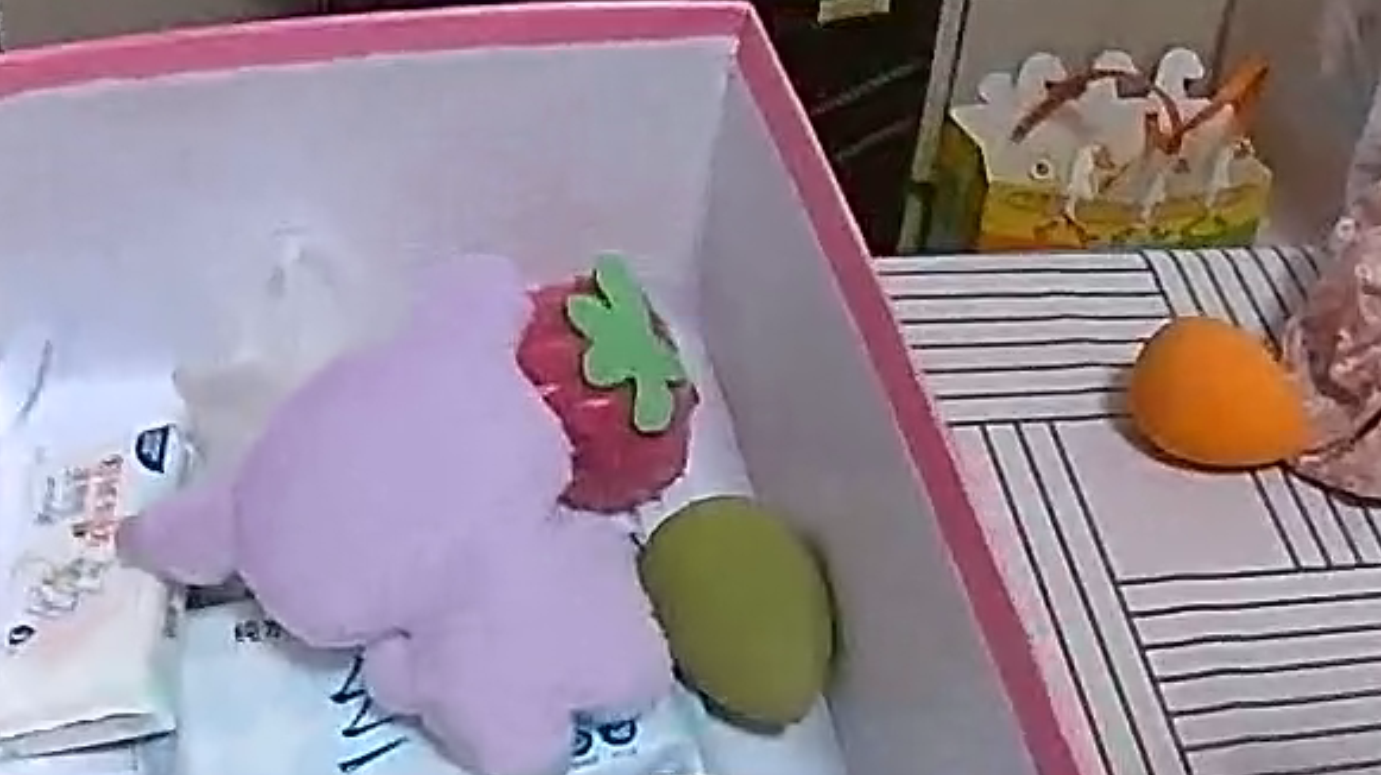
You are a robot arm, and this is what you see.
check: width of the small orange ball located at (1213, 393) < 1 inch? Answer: no
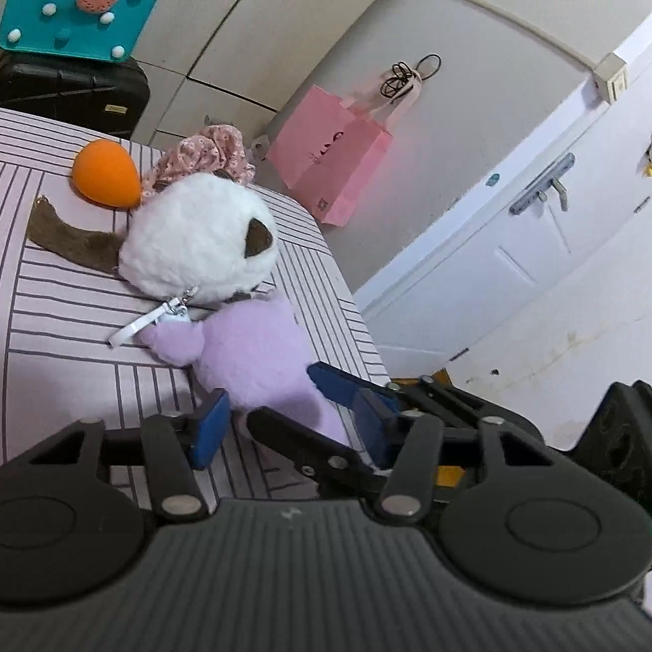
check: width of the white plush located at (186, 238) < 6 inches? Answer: yes
